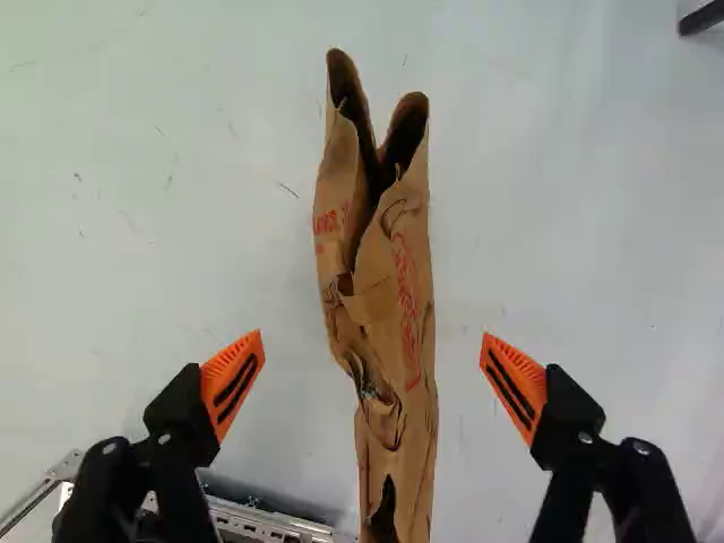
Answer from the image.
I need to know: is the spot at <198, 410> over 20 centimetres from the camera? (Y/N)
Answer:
N.
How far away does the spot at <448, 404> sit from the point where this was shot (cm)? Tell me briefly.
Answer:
Depth: 55.0 centimetres.
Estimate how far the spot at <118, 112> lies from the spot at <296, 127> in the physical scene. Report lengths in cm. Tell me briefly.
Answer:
I'd say 28.0 centimetres.
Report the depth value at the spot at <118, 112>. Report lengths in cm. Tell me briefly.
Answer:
40.8 centimetres.
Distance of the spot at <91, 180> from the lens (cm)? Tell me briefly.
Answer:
About 42.3 centimetres.
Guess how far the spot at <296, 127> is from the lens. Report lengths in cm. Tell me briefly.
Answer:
Around 43.4 centimetres.
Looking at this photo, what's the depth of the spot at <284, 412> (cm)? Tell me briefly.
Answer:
Around 52.8 centimetres.
